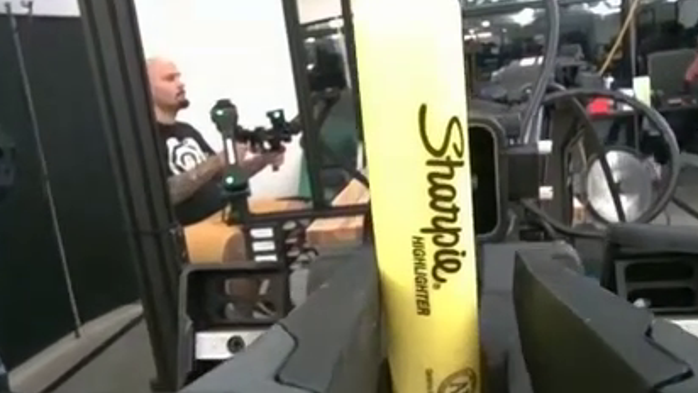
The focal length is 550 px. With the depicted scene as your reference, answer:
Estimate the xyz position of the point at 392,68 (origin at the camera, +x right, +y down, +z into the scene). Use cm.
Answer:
(0.7, -1.9, 8.2)

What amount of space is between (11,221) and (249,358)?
334.2 cm

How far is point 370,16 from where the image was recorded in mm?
82

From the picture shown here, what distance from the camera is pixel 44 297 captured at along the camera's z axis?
3.135 m

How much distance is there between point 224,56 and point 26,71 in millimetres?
1023

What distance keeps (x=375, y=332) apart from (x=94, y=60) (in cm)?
47.8

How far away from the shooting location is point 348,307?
0.080m

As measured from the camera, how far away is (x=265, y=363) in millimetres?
65

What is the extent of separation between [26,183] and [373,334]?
3.388 m

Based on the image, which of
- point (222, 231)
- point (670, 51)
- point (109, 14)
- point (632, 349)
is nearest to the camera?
point (632, 349)

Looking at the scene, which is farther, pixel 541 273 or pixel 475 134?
pixel 475 134

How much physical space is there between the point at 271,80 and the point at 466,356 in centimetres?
338.5

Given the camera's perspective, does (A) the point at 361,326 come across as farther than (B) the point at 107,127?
No

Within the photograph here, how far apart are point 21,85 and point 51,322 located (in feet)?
4.189

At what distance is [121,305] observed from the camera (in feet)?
11.866

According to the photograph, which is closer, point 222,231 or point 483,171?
point 483,171

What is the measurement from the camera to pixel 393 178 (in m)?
0.086

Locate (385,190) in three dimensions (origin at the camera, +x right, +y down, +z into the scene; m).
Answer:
(0.006, -0.001, 0.087)

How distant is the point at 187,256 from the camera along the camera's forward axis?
536 millimetres

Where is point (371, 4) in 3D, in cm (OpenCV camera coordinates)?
(0.4, -2.9, 8.1)

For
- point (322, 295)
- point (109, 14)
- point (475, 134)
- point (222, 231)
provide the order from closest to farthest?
point (322, 295) < point (475, 134) < point (109, 14) < point (222, 231)

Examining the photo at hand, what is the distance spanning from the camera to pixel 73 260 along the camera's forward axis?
3.302 meters

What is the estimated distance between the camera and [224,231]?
189.4 cm
